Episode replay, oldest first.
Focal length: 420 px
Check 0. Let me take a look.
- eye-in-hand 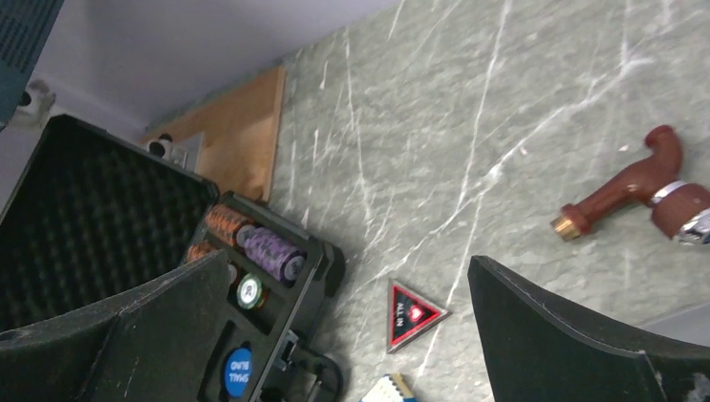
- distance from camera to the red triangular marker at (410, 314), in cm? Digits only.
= 37.4
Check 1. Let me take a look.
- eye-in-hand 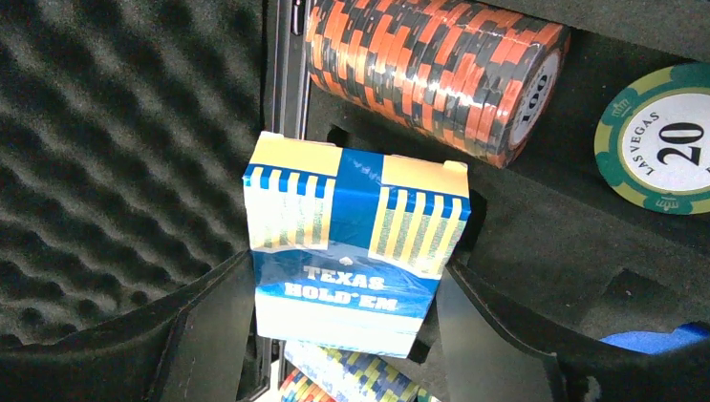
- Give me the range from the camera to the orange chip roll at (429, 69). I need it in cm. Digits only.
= 10.7
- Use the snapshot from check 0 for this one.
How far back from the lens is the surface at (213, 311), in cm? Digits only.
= 13.6
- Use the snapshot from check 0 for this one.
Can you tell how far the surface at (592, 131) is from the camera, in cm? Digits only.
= 33.9
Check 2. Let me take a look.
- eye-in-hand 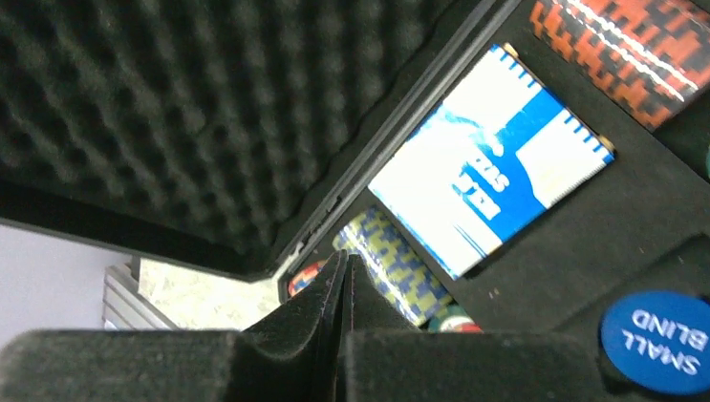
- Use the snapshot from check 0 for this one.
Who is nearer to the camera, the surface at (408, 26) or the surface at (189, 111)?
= surface at (408, 26)
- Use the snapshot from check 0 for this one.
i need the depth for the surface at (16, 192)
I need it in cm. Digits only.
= 49.6
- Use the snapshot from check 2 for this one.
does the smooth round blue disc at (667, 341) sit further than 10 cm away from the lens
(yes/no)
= yes
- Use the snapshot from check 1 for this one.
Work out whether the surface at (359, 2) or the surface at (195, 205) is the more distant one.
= surface at (195, 205)
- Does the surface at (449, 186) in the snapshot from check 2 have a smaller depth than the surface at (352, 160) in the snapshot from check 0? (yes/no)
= yes
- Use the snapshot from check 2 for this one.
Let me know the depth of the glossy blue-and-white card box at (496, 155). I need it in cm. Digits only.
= 18.5
